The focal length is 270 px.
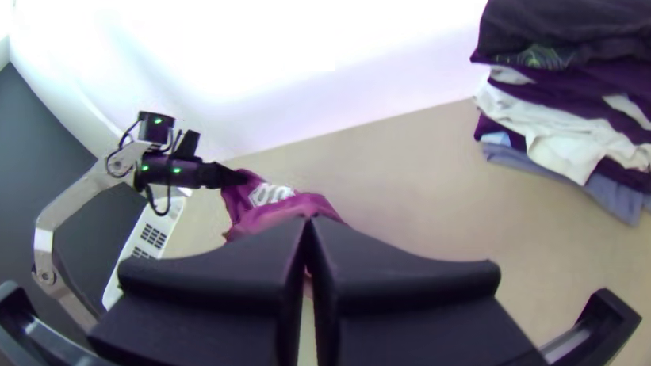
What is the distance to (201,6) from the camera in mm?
470

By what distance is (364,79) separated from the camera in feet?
1.850

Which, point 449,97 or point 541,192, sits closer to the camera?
point 541,192

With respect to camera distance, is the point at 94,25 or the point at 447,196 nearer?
the point at 447,196

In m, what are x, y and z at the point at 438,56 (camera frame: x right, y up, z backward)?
(0.233, 0.247, -0.471)

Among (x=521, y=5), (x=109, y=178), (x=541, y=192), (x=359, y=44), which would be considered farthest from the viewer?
(x=359, y=44)

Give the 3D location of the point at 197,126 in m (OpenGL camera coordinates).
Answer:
(-0.429, 0.182, -0.825)

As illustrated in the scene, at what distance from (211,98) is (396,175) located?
563 mm

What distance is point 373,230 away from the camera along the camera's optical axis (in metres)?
0.428

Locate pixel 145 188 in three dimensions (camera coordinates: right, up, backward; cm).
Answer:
(-30.7, -1.9, -39.5)

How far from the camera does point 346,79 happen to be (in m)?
0.573

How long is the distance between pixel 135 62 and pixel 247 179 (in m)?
0.588

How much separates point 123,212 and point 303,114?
1459 millimetres

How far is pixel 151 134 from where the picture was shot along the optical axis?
386 mm

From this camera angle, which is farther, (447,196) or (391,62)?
(391,62)

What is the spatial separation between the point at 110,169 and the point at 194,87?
413mm

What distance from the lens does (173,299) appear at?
0.038 meters

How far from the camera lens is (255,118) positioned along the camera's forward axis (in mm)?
739

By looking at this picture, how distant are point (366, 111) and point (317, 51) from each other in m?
0.190

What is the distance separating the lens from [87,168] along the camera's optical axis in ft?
3.941

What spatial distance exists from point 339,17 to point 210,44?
326 millimetres

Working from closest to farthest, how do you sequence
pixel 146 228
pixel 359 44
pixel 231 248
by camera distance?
pixel 231 248, pixel 359 44, pixel 146 228

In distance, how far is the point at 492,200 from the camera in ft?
1.112
